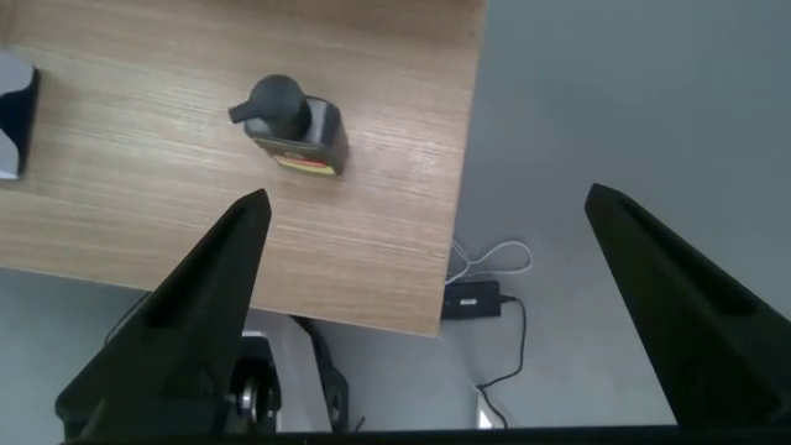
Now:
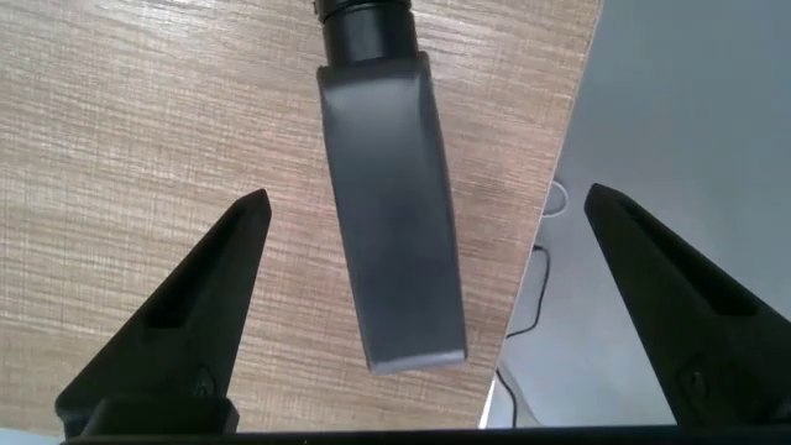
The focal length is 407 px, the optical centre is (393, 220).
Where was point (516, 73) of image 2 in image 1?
[444, 99]
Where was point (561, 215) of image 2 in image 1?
[529, 270]
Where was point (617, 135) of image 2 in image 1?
[563, 201]
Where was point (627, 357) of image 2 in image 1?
[610, 400]
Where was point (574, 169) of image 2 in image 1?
[533, 231]
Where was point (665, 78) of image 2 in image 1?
[591, 157]
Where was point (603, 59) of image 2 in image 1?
[542, 146]
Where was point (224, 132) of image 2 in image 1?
hidden
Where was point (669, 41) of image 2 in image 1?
[588, 131]
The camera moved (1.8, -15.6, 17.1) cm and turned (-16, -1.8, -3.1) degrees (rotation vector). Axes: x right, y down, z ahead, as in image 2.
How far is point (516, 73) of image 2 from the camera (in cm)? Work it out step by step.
Match in image 1: (444, 99)
Lens distortion: small
With the camera's turn undone = (444, 99) rotated by (16, 1.8, 3.1) degrees = (476, -37)
Disparity in y = -37 − 73 = -110 px
Pixels from centre = -37 − 220 = -257 px
Depth = (focal length × move down − pixels from centre × move ahead) / disparity = (407 × (-15.6) − (-257) × 17.1) / (-110) = (-6349.2 − (-4394.7)) / (-110) = -1954.5 / (-110) = 17.8 cm
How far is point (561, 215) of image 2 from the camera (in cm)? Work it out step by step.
Match in image 1: (529, 270)
Lens distortion: small
With the camera's turn undone = (529, 270) rotated by (16, 1.8, 3.1) degrees = (544, 163)
Disparity in y = 163 − 215 = -52 px
Pixels from centre = 163 − 220 = -57 px
Depth = (focal length × move down − pixels from centre × move ahead) / disparity = (407 × (-15.6) − (-57) × 17.1) / (-52) = (-6349.2 − (-974.7)) / (-52) = -5374.5 / (-52) = 103.4 cm
